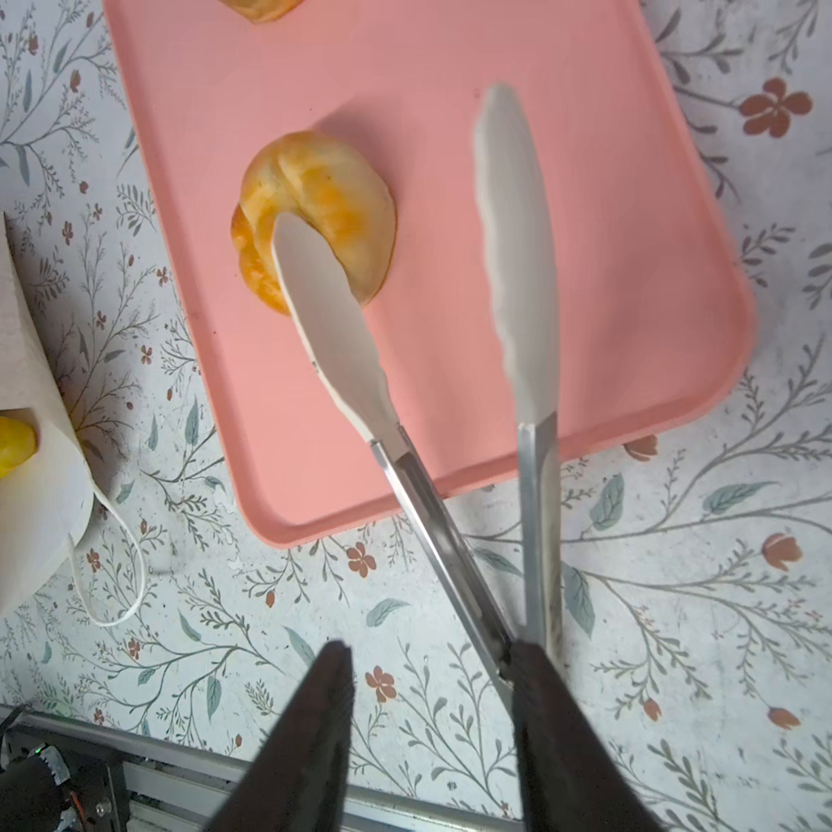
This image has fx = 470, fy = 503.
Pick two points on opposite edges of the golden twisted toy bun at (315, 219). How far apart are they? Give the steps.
True size ≈ 7.9 cm
Edge pixels: (231, 231), (396, 209)
Size in the image = √((396 − 231)² + (231 − 209)²) = 166 px
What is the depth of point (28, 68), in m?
0.386
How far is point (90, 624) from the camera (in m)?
0.394
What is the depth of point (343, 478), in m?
0.252
